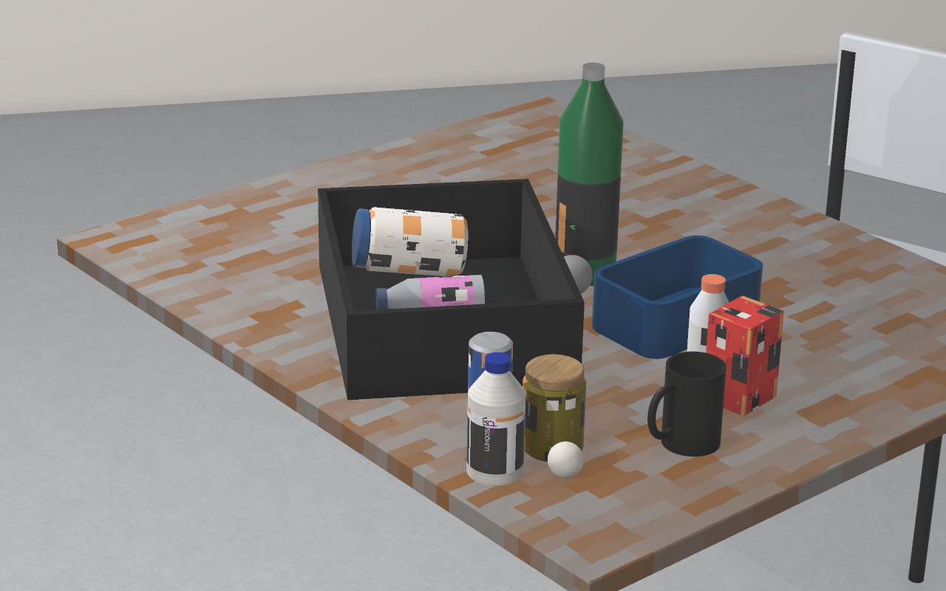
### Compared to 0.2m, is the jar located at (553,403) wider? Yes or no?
No

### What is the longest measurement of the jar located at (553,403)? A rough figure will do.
0.1m

